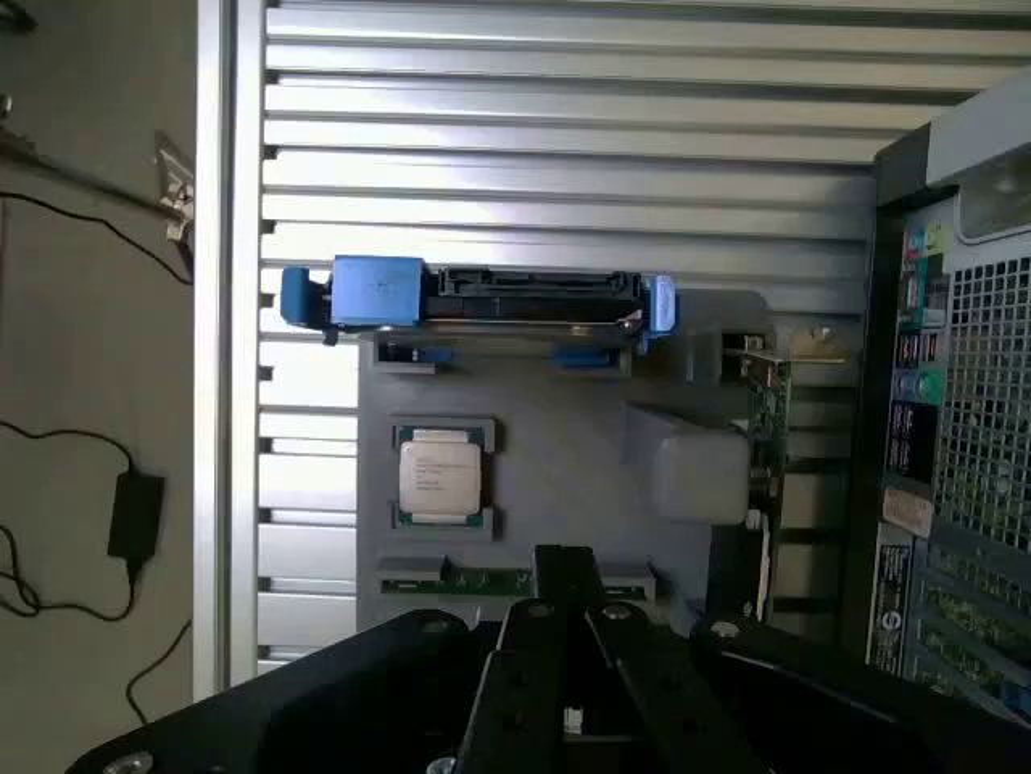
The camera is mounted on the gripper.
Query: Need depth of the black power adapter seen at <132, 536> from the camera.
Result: 125.6 cm
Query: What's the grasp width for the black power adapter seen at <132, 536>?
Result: 9.1 cm
